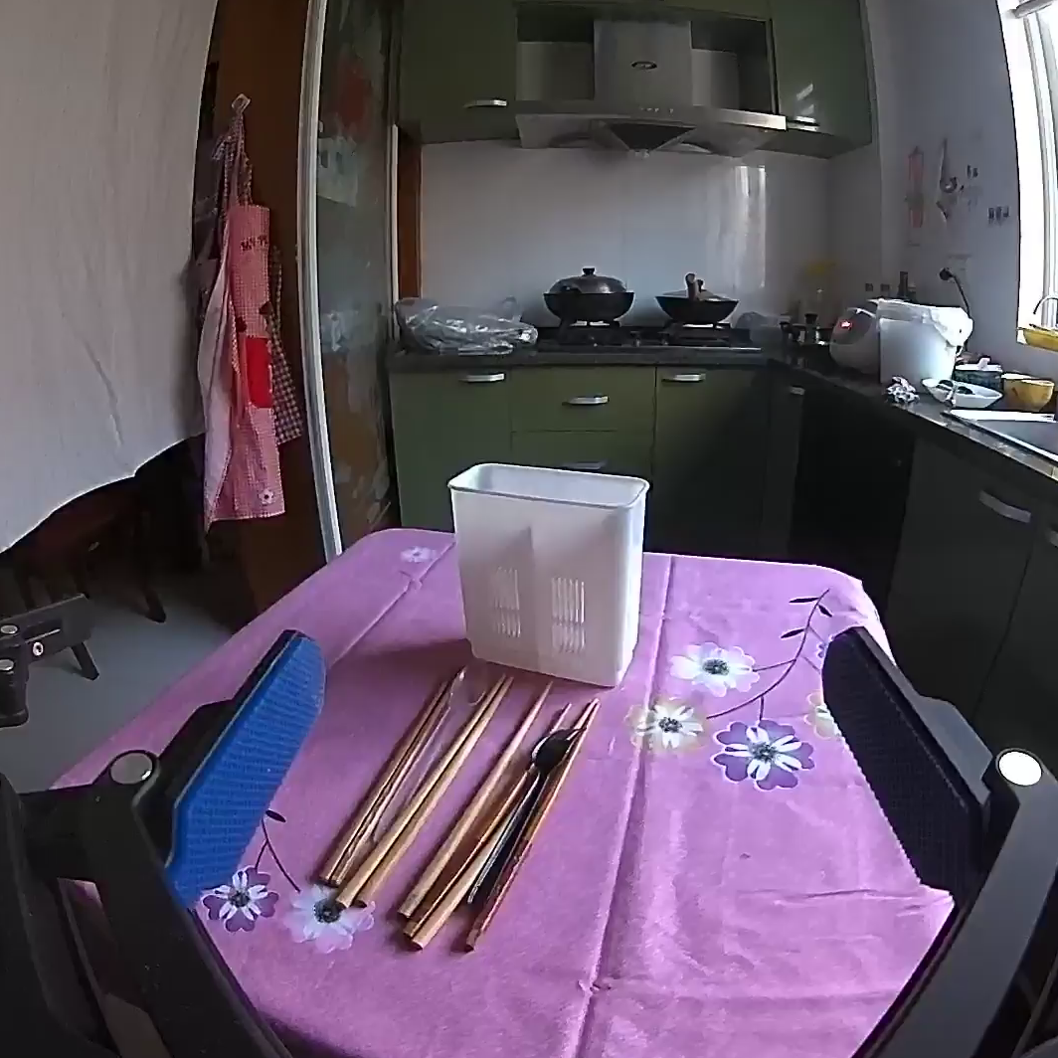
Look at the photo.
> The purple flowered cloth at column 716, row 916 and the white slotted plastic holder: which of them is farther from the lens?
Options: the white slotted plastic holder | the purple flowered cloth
the white slotted plastic holder
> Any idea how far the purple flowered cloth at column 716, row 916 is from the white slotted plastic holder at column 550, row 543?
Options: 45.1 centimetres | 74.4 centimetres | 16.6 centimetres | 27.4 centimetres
27.4 centimetres
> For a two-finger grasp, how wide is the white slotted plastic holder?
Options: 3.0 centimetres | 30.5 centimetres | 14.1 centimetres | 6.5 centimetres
14.1 centimetres
